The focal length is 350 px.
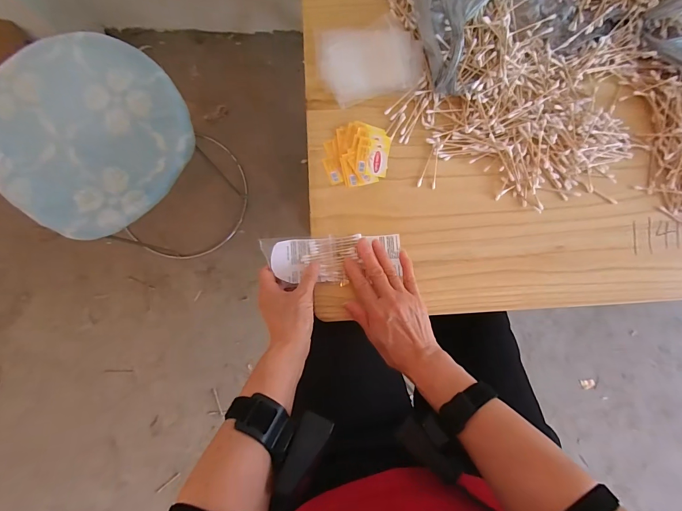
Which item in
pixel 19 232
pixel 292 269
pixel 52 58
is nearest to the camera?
pixel 292 269

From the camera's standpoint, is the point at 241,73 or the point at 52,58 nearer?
the point at 52,58

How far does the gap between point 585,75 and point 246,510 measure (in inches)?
25.63

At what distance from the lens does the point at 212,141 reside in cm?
89.9

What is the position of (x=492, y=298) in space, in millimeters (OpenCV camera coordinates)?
(199, 57, 459)

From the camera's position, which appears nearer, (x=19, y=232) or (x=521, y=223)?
(x=521, y=223)

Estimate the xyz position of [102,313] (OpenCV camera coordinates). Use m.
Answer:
(-0.600, 0.146, 0.878)

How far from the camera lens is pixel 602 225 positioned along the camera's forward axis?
0.48 metres

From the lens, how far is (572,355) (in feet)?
3.15

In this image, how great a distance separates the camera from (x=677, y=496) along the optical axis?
0.93m

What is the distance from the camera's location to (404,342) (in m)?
0.39

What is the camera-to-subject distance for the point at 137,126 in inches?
20.42

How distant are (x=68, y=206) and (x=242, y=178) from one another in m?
0.46

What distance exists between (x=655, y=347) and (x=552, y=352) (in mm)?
296

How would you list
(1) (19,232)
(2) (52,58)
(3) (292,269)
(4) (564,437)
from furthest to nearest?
(4) (564,437) → (1) (19,232) → (2) (52,58) → (3) (292,269)

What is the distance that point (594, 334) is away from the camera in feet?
3.17

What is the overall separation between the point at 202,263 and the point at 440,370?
721mm

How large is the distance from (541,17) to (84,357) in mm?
1122

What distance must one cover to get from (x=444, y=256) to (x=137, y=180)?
45.0 cm

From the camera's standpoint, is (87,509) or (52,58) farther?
(87,509)

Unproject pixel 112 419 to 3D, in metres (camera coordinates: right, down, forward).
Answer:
(-0.562, 0.405, 0.858)

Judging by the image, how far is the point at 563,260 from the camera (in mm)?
476

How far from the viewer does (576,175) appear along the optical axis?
479 mm
